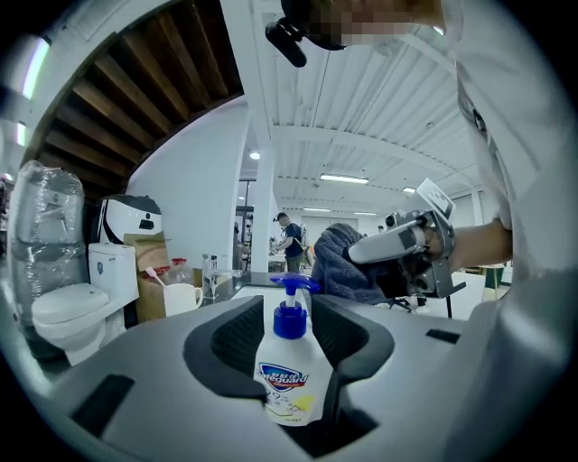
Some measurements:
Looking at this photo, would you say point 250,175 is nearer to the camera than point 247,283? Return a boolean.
False
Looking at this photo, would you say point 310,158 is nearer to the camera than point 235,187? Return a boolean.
False
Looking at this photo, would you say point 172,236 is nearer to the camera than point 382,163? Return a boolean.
True
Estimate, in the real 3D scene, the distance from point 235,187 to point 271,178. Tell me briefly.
Estimated: 1.05m.
